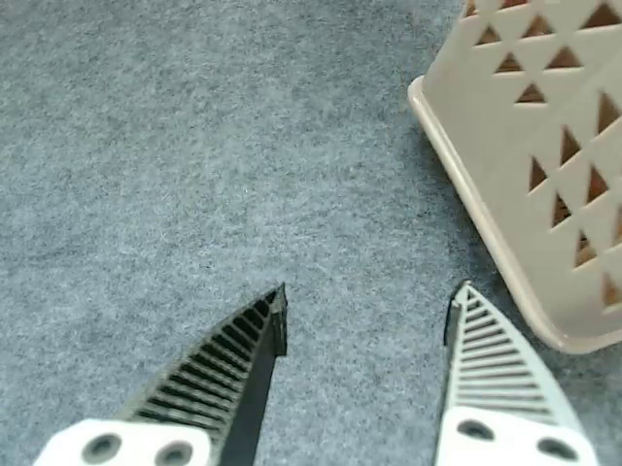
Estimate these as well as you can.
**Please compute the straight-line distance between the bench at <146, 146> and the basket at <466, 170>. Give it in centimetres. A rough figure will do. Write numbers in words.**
seventeen centimetres

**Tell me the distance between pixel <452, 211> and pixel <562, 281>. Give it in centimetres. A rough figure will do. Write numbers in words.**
seven centimetres

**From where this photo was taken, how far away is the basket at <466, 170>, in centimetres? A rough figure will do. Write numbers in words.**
nineteen centimetres

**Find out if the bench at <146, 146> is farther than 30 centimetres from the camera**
no

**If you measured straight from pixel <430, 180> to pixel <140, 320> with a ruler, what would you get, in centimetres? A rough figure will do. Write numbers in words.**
sixteen centimetres

